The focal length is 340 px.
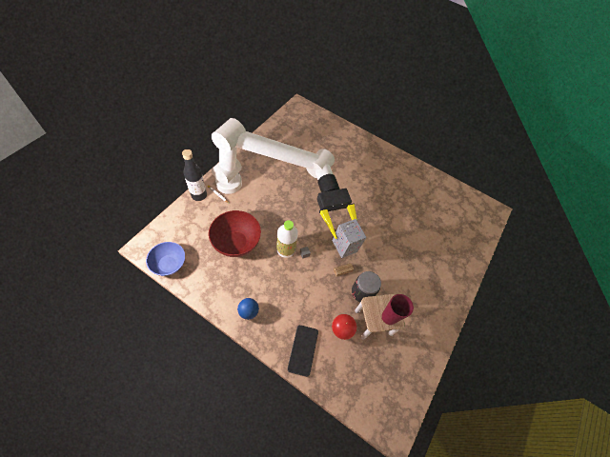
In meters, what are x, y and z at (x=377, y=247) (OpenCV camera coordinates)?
(0.270, 0.069, 1.275)

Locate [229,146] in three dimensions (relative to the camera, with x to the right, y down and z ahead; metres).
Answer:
(-0.237, -0.257, 1.076)

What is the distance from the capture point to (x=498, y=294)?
2240 millimetres

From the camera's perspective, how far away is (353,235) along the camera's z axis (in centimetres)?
108.6

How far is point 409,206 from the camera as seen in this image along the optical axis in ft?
4.543

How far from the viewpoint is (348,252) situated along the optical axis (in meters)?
1.151

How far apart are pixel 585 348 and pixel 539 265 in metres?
0.564

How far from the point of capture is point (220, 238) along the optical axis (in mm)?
1218

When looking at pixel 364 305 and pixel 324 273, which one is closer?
pixel 364 305

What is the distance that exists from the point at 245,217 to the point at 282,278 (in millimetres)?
257

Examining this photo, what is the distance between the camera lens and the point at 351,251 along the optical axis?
115.5cm

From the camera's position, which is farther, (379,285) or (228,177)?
(228,177)

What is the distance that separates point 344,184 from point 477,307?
1.389m

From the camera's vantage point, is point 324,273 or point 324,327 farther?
point 324,273

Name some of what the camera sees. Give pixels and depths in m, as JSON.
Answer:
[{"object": "ball", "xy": [248, 308], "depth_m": 1.046}, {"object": "bowl", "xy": [234, 233], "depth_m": 1.242}, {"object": "phone", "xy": [302, 350], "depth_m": 1.054}]

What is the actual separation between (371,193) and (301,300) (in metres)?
0.536

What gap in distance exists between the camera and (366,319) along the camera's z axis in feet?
3.350

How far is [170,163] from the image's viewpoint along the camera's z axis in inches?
99.71
